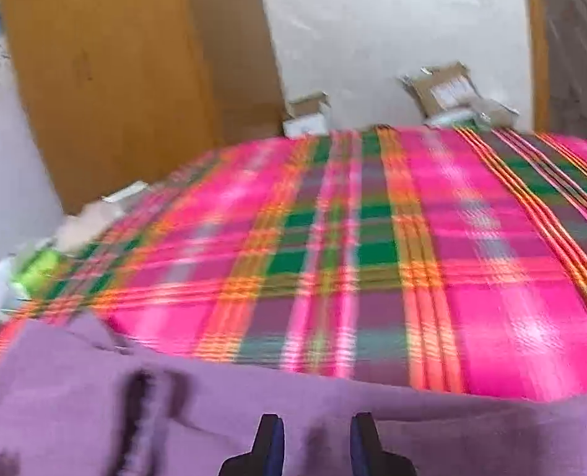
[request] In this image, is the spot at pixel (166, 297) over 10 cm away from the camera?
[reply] yes
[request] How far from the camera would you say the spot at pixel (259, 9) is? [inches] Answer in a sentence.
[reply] The camera is separated from the spot at pixel (259, 9) by 49.9 in.
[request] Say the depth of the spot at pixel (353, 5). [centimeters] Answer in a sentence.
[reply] Along the camera's viewing axis, the spot at pixel (353, 5) is 123.0 cm out.
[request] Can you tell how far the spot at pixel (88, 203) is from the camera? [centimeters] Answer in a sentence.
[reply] The distance between the lens and the spot at pixel (88, 203) is 132.5 cm.
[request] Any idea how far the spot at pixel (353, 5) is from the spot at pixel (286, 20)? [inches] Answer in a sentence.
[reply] The spot at pixel (353, 5) and the spot at pixel (286, 20) sit about 10.2 in from each other.
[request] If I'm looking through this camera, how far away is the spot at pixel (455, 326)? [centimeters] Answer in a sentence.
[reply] Looking through the camera, the spot at pixel (455, 326) is about 21.3 cm away.
